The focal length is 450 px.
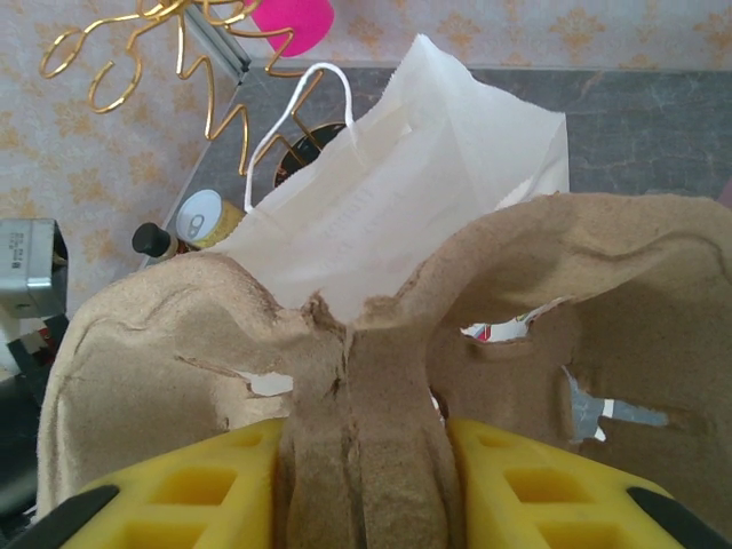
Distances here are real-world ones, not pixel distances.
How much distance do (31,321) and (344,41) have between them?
59.0 centimetres

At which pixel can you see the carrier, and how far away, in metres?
(378, 378), 0.069 metres

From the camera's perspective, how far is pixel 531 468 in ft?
0.23

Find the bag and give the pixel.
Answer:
(389, 195)

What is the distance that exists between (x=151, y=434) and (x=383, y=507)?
0.260ft

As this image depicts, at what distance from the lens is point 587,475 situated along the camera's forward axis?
6.6cm

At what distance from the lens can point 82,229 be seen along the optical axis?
2.175ft

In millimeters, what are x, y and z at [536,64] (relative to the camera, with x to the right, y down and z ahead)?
(212, -263, 566)

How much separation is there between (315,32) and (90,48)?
0.35 m

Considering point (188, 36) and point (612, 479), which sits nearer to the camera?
point (612, 479)

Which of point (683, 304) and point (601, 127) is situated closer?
point (683, 304)

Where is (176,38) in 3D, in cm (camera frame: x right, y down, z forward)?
(-31.3, -37.5, 71.4)

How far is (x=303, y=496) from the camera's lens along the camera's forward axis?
6.7cm

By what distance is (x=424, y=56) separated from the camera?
0.25 metres

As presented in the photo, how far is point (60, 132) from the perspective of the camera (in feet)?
1.99

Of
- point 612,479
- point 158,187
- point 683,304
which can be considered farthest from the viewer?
point 158,187

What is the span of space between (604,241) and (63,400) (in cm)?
12.5

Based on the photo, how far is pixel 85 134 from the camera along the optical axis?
0.64m

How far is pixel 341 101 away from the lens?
2.147ft
